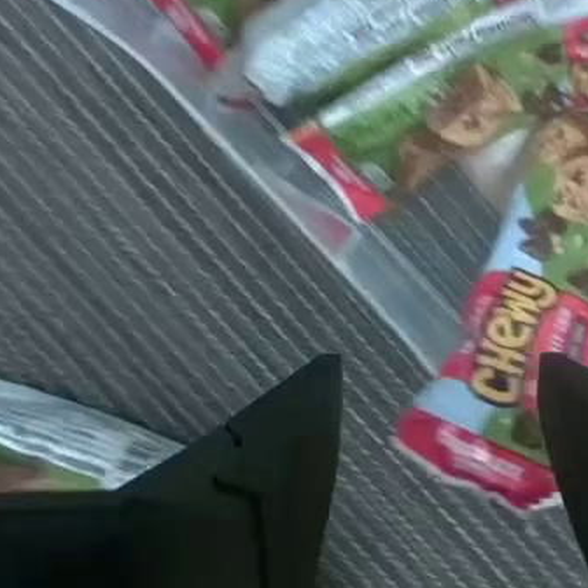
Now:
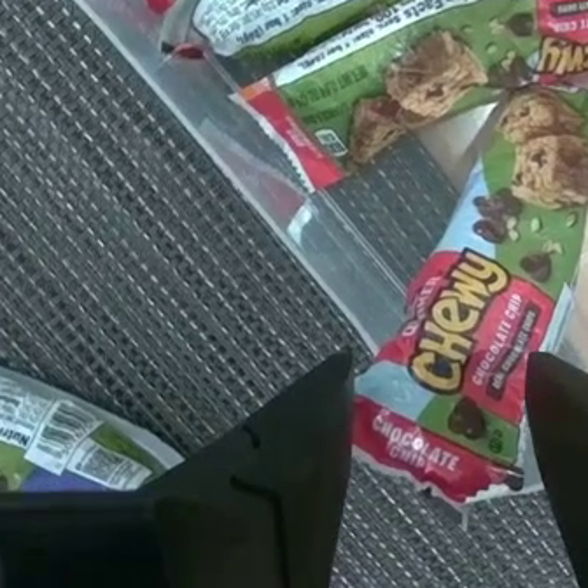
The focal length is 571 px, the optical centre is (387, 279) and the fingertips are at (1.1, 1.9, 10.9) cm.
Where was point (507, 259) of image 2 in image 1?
[554, 276]
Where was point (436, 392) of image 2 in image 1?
[496, 406]
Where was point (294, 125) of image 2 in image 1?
[341, 162]
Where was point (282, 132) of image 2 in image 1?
[330, 169]
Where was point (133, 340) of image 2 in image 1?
[197, 373]
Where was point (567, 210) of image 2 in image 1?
out of view
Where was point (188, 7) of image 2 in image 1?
[240, 62]
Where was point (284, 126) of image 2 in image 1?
[331, 164]
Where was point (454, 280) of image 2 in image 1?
[505, 298]
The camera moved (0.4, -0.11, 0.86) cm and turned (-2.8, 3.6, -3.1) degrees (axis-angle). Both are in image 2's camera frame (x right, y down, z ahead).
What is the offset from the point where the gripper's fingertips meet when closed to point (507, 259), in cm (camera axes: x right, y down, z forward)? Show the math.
Match in image 1: (554, 276)
Lens distortion: small
Without the rotation = (554, 276) rotated by (2.8, -3.6, 3.1) degrees = (517, 256)
Disparity in x = 517 - 507 = 10 px
Pixels from centre = 517 - 387 = 130 px
Depth = (focal length × move right - pixels from centre × move ahead) / disparity = (571 × 0.4 - 130 × 0.86) / 10 = (228.4 - 111.8) / 10 = 116.6 / 10 = 11.7 cm
Right of the camera = (x - centre x) × depth / focal length = (507 - 387) × 11.7 / 571 = 2.5 cm
Down from the camera = (y - centre y) × depth / focal length = (259 - 279) × 11.7 / 571 = -0.4 cm
From the fingertips = (right, down, depth) - fingertips = (2.5, -0.4, 11.7) - (1.1, 1.9, 10.9) = (1.4, -2.3, 0.8) cm
Is that point where the fingertips would close? no
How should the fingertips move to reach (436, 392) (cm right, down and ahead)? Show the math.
Match in image 1: (496, 406)
Lens distortion: small
Without the rotation = (496, 406) rotated by (2.8, -3.6, 3.1) degrees = (452, 381)
Disparity in x = 452 - 436 = 16 px
Pixels from centre = 452 - 387 = 65 px
Depth = (focal length × move right - pixels from centre × move ahead) / disparity = (571 × 0.4 - 65 × 0.86) / 16 = (228.4 - 55.9) / 16 = 172.5 / 16 = 10.8 cm
Right of the camera = (x - centre x) × depth / focal length = (436 - 387) × 10.8 / 571 = 0.9 cm
Down from the camera = (y - centre y) × depth / focal length = (392 - 279) × 10.8 / 571 = 2.1 cm
From the fingertips = (right, down, depth) - fingertips = (0.9, 2.1, 10.8) - (1.1, 1.9, 10.9) = (-0.2, 0.2, -0.1) cm
Is that point where the fingertips would close? yes
